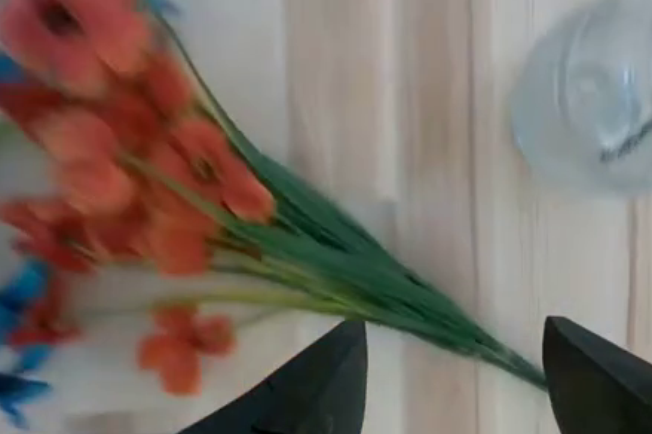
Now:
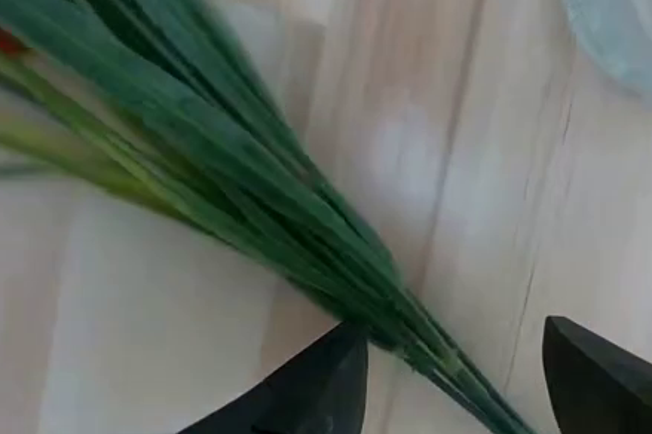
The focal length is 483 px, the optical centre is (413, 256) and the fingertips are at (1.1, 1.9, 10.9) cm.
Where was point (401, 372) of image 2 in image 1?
[479, 365]
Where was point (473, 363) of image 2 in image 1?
[516, 352]
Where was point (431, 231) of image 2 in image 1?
[476, 280]
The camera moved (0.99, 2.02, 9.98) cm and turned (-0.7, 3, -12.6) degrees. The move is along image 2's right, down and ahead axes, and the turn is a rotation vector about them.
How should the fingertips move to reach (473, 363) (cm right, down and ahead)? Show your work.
Same point in image 1: (516, 352)
Lens distortion: small
With the camera's turn undone = (516, 352) rotated by (0.7, -3, 12.6) degrees = (467, 362)
Shift in x = 467 - 473 = -6 px, too small to triangulate
Estimated depth: about 13.3 cm
Right of the camera = (x - centre x) * depth / focal length = (473 - 413) * 13.3 / 483 = 1.7 cm
Down from the camera = (y - centre y) * depth / focal length = (363 - 256) * 13.3 / 483 = 2.9 cm
Offset = (right, down, depth) - fingertips = (1.7, 2.9, 13.3) - (1.1, 1.9, 10.9) = (0.6, 1.0, 2.4) cm
Between the fingers? no
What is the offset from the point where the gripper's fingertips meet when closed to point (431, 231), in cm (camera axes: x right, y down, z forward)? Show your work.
Same point in image 1: (476, 280)
Lens distortion: small
With the camera's turn undone = (476, 280) rotated by (0.7, -3, 12.6) degrees = (445, 284)
Shift in y = 284 - 231 = 53 px
Pixels from centre = 284 - 256 = 28 px
Depth = (focal length * move down - pixels from centre * move ahead) / shift = (483 * 2.02 - 28 * 9.98) / 53 = (975.66 - 279.44) / 53 = 696.22 / 53 = 13.1 cm
Right of the camera = (x - centre x) * depth / focal length = (431 - 413) * 13.1 / 483 = 0.5 cm
Down from the camera = (y - centre y) * depth / focal length = (231 - 256) * 13.1 / 483 = -0.7 cm
Offset = (right, down, depth) - fingertips = (0.5, -0.7, 13.1) - (1.1, 1.9, 10.9) = (-0.6, -2.6, 2.2) cm
Between the fingers? no
